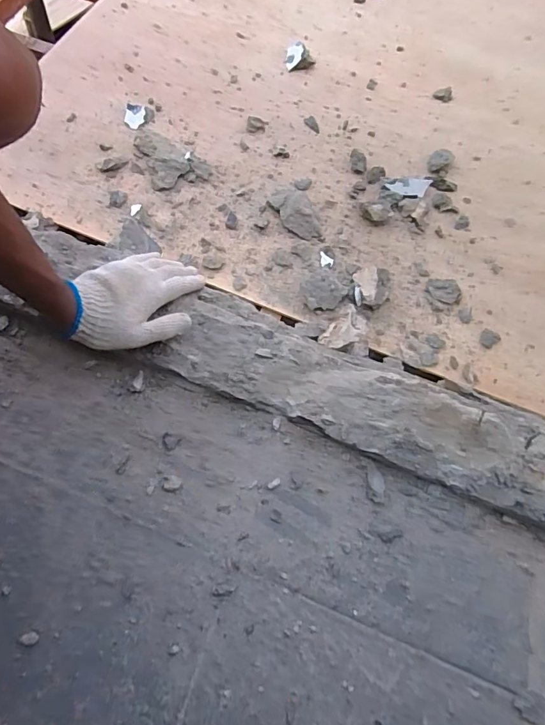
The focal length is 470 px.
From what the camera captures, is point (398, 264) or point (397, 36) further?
point (397, 36)

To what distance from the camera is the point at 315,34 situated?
96.5 centimetres

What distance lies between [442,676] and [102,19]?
126.5 centimetres

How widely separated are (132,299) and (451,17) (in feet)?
3.520

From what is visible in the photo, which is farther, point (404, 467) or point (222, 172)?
point (222, 172)

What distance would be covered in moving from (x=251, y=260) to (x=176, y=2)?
2.337ft

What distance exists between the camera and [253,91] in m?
0.906

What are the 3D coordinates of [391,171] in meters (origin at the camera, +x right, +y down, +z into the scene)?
(0.228, -0.377, 0.862)

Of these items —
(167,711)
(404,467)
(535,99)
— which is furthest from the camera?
(535,99)

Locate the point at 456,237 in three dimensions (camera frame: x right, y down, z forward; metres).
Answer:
(0.329, -0.235, 0.831)

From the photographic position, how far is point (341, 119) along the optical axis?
2.944 ft

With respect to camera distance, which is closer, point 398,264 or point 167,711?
point 167,711

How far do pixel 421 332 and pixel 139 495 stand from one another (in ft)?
1.599

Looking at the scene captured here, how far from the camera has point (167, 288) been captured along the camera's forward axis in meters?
0.568

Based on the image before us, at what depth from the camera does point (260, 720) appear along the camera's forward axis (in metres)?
0.490

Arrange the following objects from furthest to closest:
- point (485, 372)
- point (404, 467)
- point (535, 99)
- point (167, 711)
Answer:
1. point (535, 99)
2. point (485, 372)
3. point (404, 467)
4. point (167, 711)

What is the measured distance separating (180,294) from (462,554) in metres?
0.426

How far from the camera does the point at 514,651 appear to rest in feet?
1.729

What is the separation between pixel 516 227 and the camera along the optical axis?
846 millimetres

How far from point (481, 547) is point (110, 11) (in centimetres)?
121.6

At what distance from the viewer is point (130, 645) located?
0.502 meters

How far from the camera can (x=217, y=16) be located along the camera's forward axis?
0.966 meters

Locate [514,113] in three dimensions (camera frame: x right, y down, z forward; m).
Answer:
(0.509, -0.533, 0.925)
